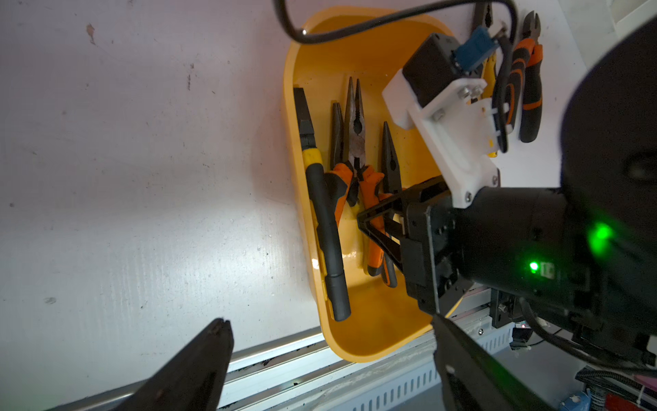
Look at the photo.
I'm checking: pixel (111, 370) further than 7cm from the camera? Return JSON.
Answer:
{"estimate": true}
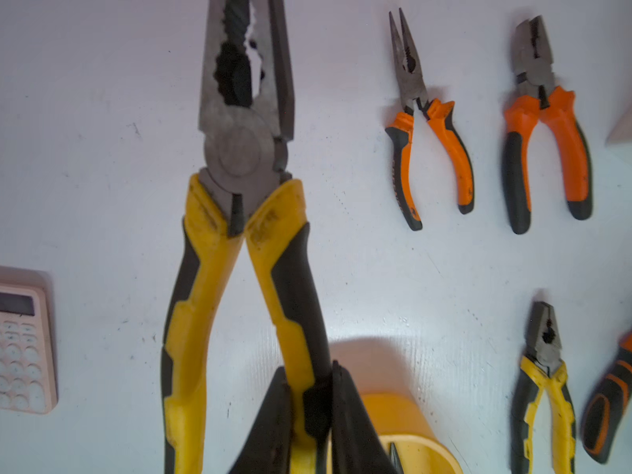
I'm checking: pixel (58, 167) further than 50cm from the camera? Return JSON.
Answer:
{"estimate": false}
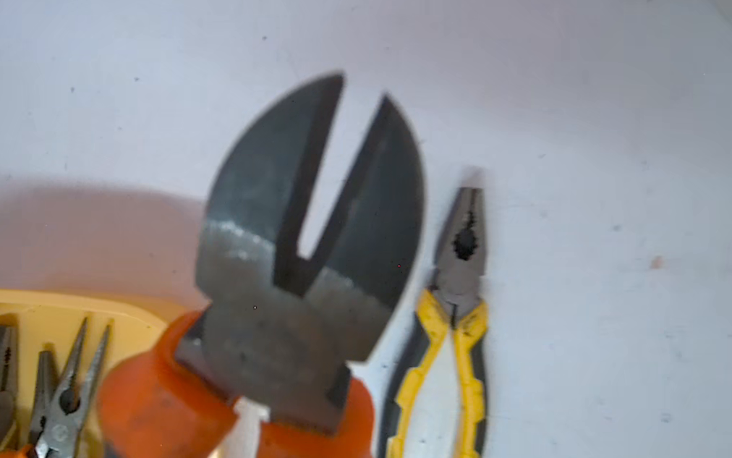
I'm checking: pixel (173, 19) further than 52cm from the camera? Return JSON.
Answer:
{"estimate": false}
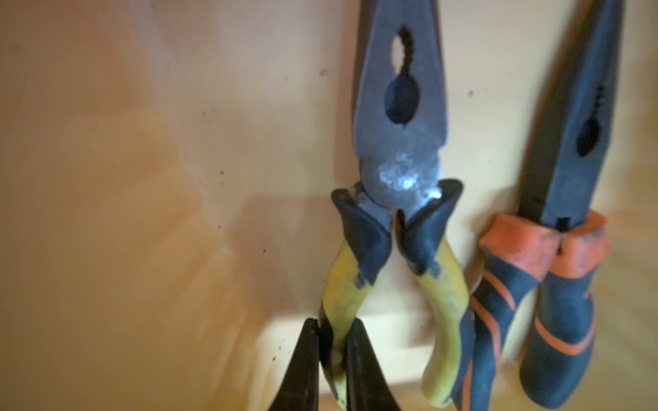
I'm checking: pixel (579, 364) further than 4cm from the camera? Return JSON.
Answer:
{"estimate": true}
